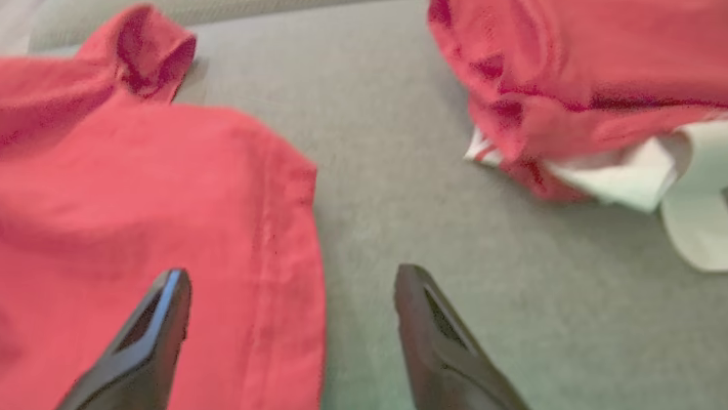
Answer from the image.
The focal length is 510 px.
Find the distance between the spot at pixel x=83, y=140 and the camera. I need it in inches.

Roughly 7.2 inches from the viewpoint.

The spot at pixel x=362, y=72 vs the spot at pixel x=11, y=309, which is nearer the lens?

Should be the spot at pixel x=11, y=309.

Is the spot at pixel x=344, y=332 more distant from the camera than 2 inches? Write 1 for yes and 0 for no.

1

Does the spot at pixel x=581, y=177 lie farther from the camera than the spot at pixel x=445, y=332? Write 1 for yes and 0 for no.

1

